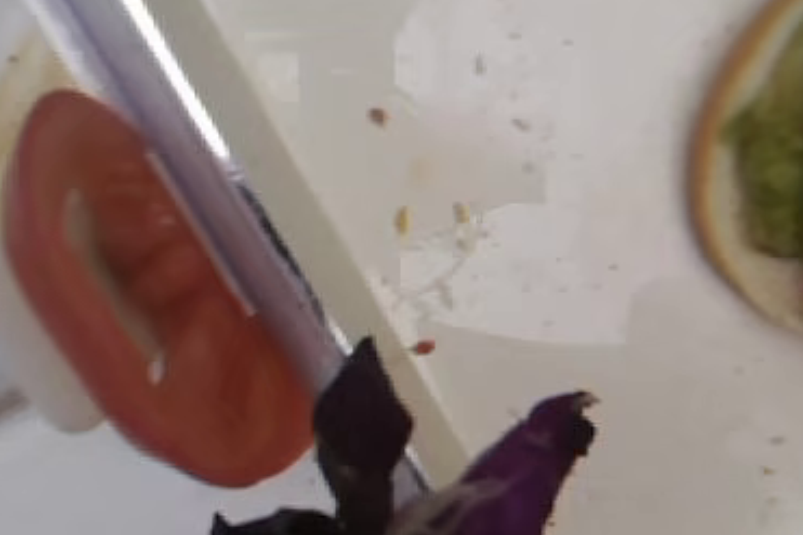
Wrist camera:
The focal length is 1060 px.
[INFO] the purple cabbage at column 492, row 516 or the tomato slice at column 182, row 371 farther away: The tomato slice
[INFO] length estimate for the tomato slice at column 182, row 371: 84 mm
